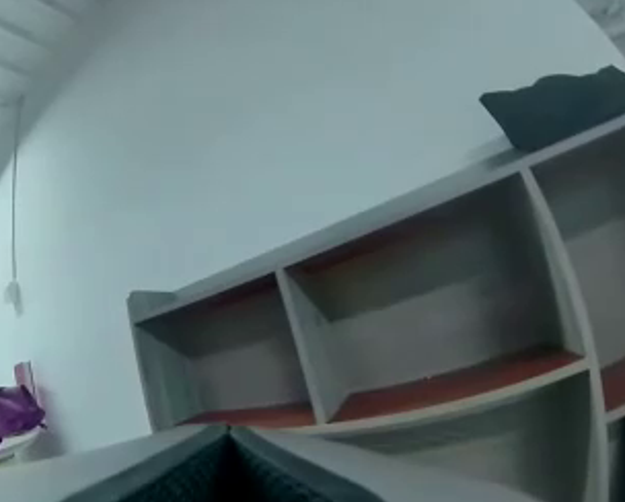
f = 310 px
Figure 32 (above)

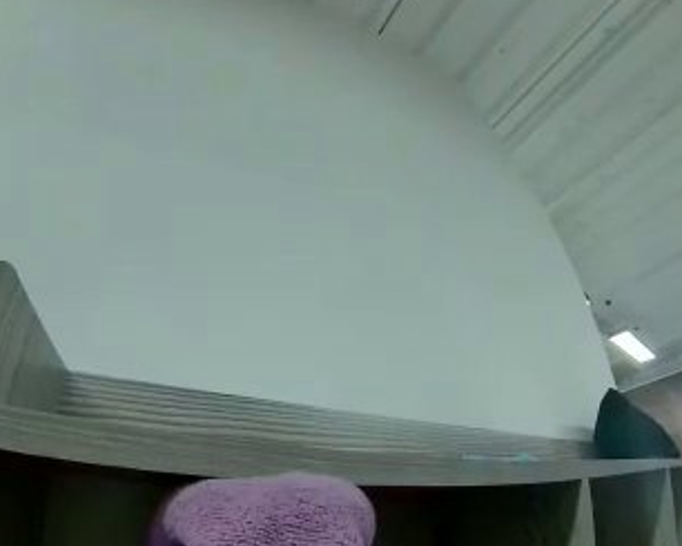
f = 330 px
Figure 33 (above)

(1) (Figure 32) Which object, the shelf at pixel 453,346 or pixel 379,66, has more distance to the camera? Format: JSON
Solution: {"result": "pixel 379,66"}
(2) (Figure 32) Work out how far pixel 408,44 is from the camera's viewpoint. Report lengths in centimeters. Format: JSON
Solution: {"result_cm": 53}
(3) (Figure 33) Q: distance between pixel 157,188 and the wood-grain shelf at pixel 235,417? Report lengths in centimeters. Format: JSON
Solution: {"result_cm": 23}
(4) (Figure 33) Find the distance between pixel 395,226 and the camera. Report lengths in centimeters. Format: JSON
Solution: {"result_cm": 46}
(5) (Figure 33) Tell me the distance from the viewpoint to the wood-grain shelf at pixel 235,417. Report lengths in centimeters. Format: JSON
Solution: {"result_cm": 20}
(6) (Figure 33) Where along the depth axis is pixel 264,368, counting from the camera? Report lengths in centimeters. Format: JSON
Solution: {"result_cm": 25}
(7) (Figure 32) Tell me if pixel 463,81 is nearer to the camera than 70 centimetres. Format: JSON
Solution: {"result": true}
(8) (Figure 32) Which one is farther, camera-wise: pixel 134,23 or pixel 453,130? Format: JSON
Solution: {"result": "pixel 134,23"}
